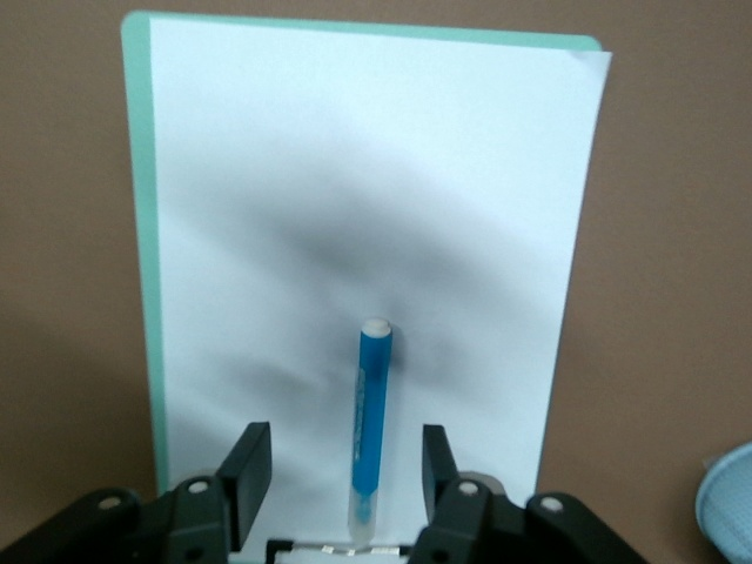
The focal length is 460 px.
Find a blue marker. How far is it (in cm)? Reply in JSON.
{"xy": [373, 411], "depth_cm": 23.9}
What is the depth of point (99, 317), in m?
0.242
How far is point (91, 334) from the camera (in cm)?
24.4
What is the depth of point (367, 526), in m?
0.266
